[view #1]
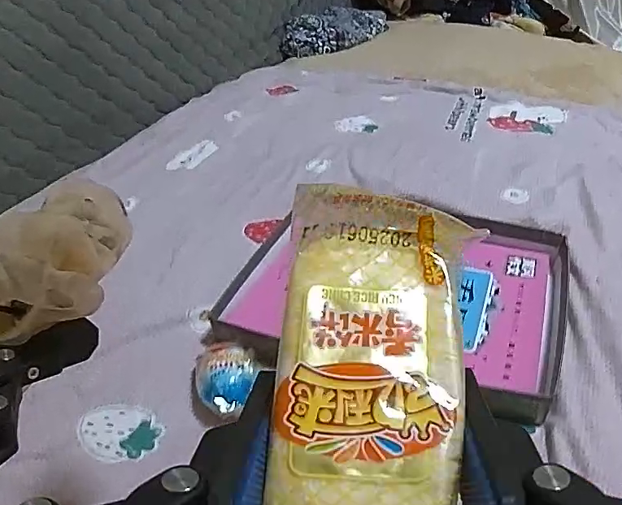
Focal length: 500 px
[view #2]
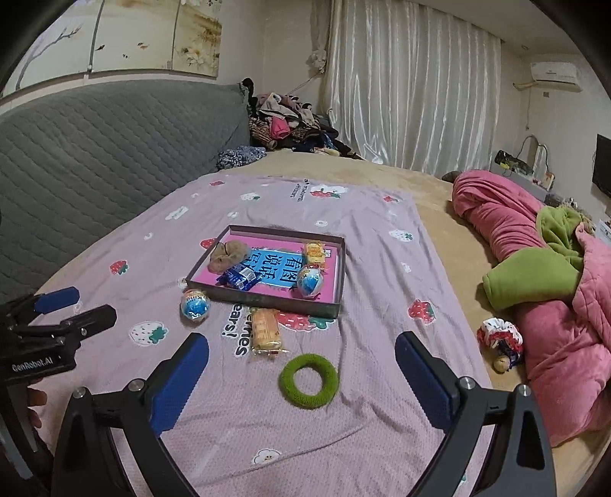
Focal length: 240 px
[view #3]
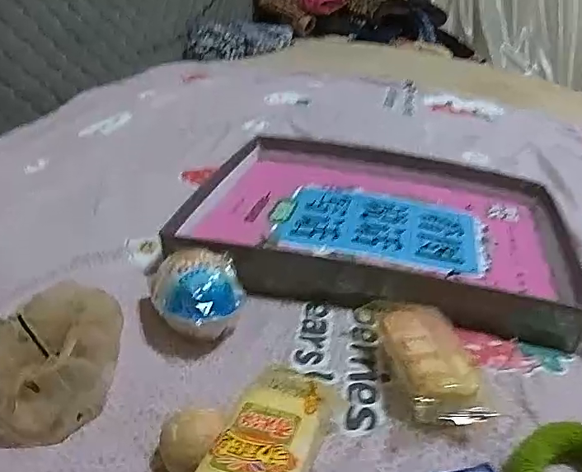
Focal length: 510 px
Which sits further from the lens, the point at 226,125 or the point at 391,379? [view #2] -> the point at 226,125
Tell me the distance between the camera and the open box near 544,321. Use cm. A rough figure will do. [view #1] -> 43 cm
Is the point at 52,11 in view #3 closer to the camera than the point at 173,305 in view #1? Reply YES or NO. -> NO
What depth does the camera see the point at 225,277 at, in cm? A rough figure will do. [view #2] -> 46 cm
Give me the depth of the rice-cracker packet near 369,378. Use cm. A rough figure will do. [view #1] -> 10 cm
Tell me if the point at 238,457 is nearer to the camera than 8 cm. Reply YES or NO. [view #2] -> NO
